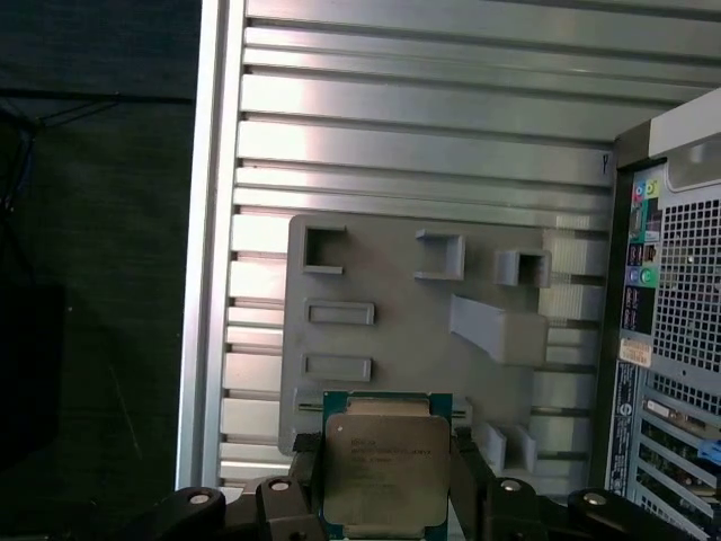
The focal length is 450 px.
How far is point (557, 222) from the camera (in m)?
0.391
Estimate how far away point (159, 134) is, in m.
1.204
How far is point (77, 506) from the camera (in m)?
1.217
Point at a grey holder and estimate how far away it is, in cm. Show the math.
Pixel: (514, 337)
Edges: (492, 357), (503, 308)
Span in pixels = sqrt((503 - 492)**2 + (357 - 308)**2) = 50 px
Physical span ~ 2.8 cm
Distance from the camera = focal length * physical span / span in pixels = 450 * 2.8 / 50 = 25.2 cm
